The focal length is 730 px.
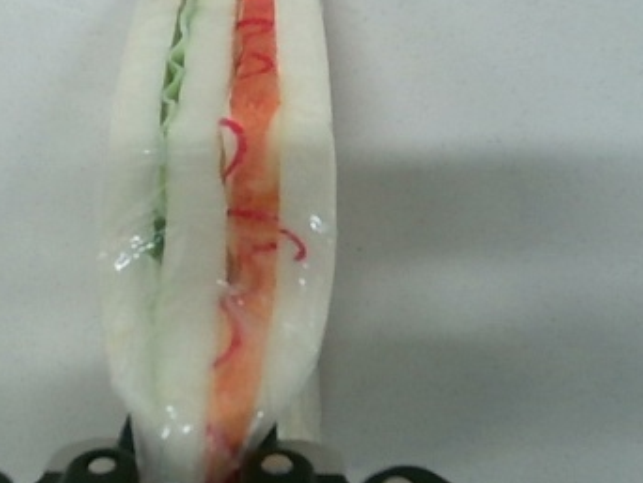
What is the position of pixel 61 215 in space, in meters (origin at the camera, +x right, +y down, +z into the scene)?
(-0.079, -0.008, 0.214)

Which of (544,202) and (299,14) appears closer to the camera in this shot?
(299,14)

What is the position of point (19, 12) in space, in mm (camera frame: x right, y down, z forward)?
(-87, -66, 198)

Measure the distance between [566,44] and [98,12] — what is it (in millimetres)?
135

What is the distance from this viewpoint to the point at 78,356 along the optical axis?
22.6 centimetres

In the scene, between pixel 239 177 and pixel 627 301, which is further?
pixel 627 301

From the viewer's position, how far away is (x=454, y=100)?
21.3cm

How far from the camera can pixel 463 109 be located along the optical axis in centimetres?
21.4

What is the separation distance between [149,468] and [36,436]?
0.410 ft

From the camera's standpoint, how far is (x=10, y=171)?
21.0 cm

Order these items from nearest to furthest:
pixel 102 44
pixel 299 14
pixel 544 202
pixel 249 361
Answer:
pixel 249 361, pixel 299 14, pixel 102 44, pixel 544 202

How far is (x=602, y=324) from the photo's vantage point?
9.23 inches

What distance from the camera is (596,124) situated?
0.22 meters

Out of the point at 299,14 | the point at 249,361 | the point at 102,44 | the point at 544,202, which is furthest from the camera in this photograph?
the point at 544,202

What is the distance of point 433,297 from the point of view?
0.23 m

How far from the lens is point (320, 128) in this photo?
0.15 m

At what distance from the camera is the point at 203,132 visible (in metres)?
0.15

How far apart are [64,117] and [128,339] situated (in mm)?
100

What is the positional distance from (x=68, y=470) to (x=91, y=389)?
11.6 cm

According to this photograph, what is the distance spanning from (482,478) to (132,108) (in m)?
0.17

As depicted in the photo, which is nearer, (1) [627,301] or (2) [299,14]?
(2) [299,14]

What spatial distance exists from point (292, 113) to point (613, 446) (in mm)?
163

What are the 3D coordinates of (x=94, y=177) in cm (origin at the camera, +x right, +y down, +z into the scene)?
(-6.8, -1.9, 21.2)
